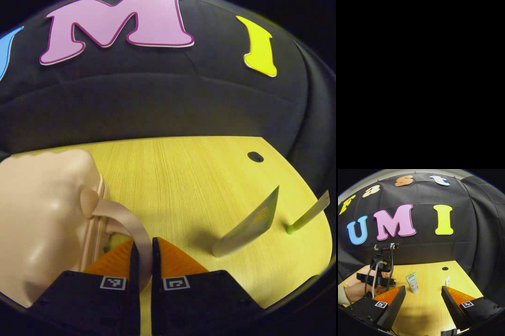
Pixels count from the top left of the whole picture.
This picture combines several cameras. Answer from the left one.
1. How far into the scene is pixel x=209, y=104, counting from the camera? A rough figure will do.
About 36cm.
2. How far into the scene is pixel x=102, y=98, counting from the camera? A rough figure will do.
About 31cm.
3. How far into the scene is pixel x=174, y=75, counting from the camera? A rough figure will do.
About 29cm.
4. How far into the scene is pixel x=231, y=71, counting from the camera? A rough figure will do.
About 29cm.
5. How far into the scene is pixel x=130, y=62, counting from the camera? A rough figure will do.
About 24cm.
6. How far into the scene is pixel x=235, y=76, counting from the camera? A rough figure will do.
About 30cm.
